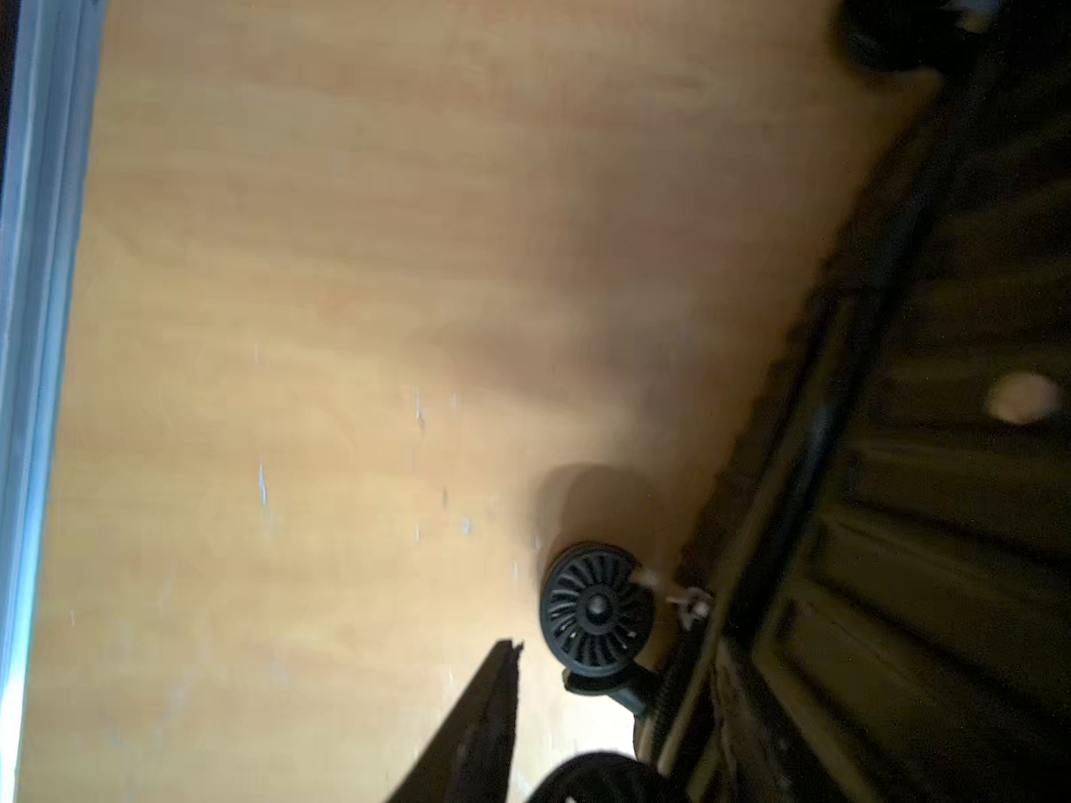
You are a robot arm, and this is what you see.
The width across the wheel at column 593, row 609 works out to 5.9 centimetres.
